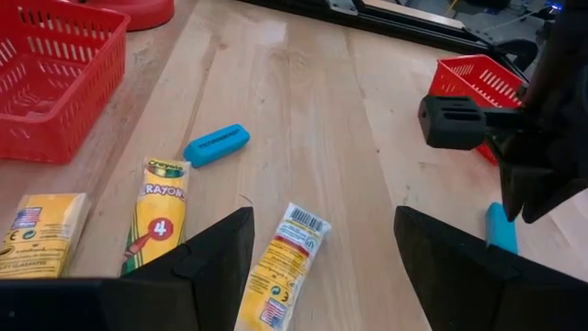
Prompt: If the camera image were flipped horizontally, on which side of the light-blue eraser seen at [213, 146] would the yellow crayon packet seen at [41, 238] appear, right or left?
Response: right

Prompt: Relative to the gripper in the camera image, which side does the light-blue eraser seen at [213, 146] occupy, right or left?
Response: left

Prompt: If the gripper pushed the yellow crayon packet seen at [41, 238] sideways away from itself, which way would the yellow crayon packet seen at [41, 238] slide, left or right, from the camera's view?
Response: left

